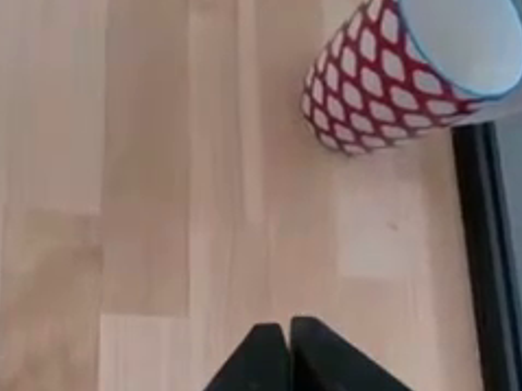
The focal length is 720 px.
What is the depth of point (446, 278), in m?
0.436
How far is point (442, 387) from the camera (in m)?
0.412
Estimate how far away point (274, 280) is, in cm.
38.4
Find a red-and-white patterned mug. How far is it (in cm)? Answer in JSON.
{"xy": [424, 64], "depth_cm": 32.9}
